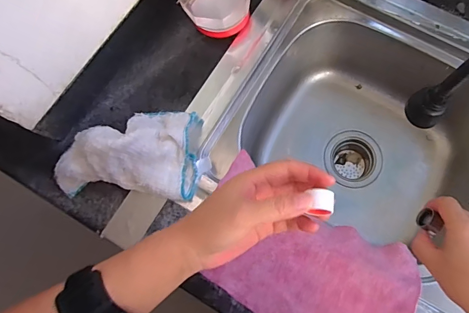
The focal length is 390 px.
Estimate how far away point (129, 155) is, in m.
0.46
